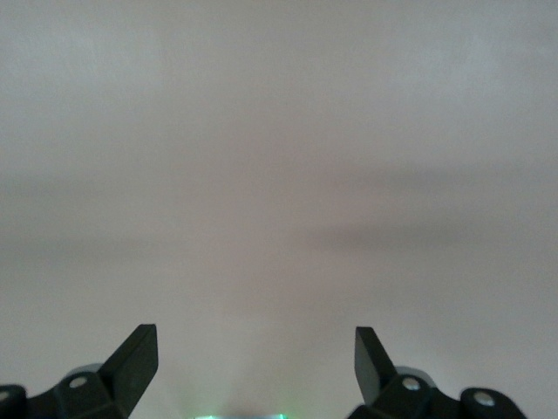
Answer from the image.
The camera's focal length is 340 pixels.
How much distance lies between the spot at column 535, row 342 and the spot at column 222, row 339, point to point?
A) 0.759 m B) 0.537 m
B) 0.537 m
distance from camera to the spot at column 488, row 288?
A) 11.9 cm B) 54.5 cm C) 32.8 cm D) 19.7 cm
B) 54.5 cm
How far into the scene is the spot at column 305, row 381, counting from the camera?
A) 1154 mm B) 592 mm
B) 592 mm
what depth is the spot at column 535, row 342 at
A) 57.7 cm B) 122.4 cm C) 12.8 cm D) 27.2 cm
A) 57.7 cm
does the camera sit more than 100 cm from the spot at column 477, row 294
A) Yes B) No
B) No
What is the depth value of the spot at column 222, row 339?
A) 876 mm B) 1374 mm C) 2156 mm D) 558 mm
D) 558 mm
